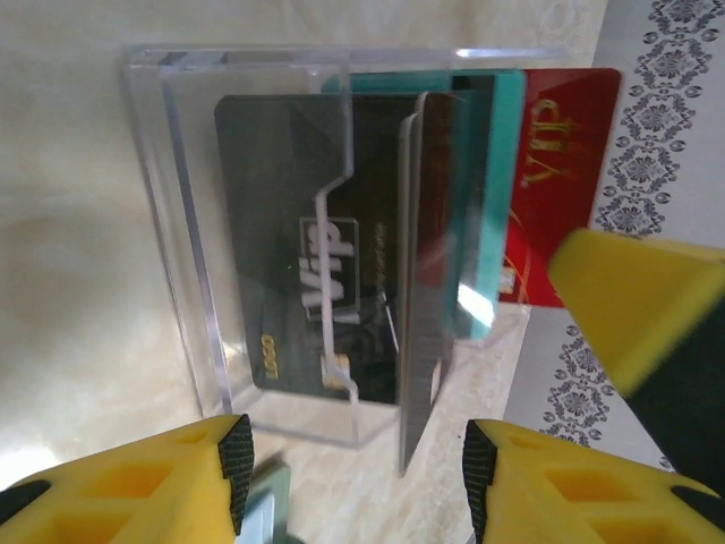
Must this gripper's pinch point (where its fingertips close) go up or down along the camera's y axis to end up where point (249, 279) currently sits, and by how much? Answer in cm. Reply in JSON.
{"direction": "up", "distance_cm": 3.3}

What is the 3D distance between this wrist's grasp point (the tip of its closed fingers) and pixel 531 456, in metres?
0.036

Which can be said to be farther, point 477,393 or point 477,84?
point 477,393

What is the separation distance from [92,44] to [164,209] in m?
0.037

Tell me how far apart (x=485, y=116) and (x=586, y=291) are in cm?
5.6

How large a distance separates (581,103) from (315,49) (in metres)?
0.087

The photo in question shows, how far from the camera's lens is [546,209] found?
15.8cm

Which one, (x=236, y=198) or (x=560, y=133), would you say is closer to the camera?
(x=236, y=198)

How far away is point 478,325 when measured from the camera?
0.151m

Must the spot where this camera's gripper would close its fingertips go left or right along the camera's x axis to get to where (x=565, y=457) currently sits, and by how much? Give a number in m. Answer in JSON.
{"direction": "right", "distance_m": 0.033}

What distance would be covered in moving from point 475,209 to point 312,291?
2.21 inches

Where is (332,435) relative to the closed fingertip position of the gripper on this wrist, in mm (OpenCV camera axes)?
(-11, 40, 114)

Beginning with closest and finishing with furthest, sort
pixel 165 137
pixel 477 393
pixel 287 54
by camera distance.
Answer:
1. pixel 165 137
2. pixel 287 54
3. pixel 477 393

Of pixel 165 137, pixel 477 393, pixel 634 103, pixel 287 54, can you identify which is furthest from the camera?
pixel 634 103

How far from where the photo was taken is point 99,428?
0.361 ft

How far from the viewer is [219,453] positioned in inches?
2.95

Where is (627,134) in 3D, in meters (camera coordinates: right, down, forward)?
(0.328, -0.170, 0.532)

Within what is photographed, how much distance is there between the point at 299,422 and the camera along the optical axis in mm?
183

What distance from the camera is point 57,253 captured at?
93 mm

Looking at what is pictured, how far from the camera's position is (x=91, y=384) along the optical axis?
0.346 feet

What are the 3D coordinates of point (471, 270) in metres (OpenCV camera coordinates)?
(0.037, -0.002, 0.142)

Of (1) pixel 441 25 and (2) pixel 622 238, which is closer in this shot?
(2) pixel 622 238

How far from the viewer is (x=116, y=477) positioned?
0.069 meters

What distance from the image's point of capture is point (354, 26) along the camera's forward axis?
0.152 meters

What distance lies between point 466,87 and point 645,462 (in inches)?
23.03

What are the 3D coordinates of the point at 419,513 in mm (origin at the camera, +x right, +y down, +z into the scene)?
(52, 191, 355)

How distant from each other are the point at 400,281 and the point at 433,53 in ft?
0.454
